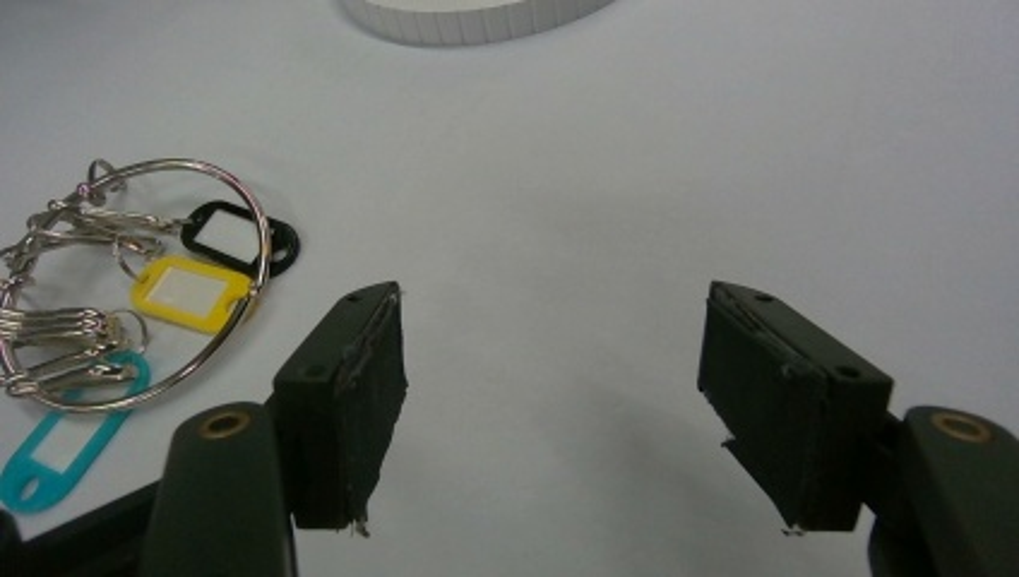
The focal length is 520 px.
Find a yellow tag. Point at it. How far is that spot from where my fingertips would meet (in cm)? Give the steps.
Where the fingertips would meet: pixel (550, 318), depth ≈ 11.2 cm
Yellow tag: pixel (191, 292), depth ≈ 17.3 cm
Ahead = object depth - fingertip depth = 17.3 - 11.2 = 6.1 cm
Right of the fingertips ≈ -11.4 cm
Down from the fingertips ≈ -0.5 cm
Distance = √(ahead² + right² + down²) = √(6.1² + (-11.4)² + (-0.5)²) = 12.9 cm
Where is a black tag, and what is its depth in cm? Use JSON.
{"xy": [241, 239], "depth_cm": 18.1}
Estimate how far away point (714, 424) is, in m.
0.130
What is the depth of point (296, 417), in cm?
6.7
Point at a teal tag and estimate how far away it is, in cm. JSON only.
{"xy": [61, 457], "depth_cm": 14.8}
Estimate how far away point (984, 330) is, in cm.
13.2
